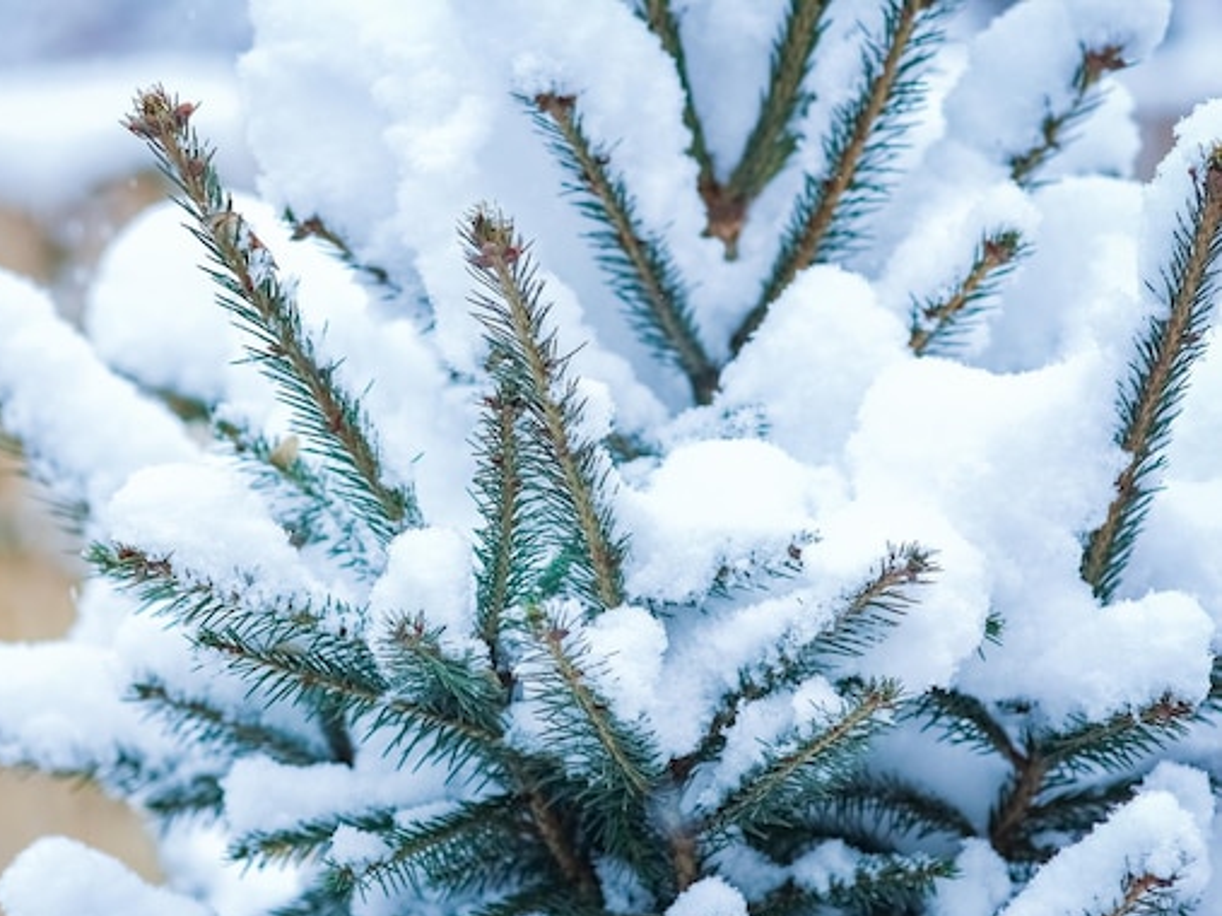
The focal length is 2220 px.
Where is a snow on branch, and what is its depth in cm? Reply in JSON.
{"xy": [25, 360], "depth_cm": 80.6}
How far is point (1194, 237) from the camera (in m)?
0.619
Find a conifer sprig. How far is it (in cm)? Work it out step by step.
Position in the image: (271, 319)
Edge pixels: (145, 92), (391, 536)
Apparent size = √((391 − 145)² + (536 − 92)²) = 508 px
Physical size ≈ 14.5 cm
Depth = focal length × physical size ÷ apparent size = 2220 × 14.5 ÷ 508 = 63.4 cm
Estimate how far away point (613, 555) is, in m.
0.642
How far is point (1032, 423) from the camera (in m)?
0.673
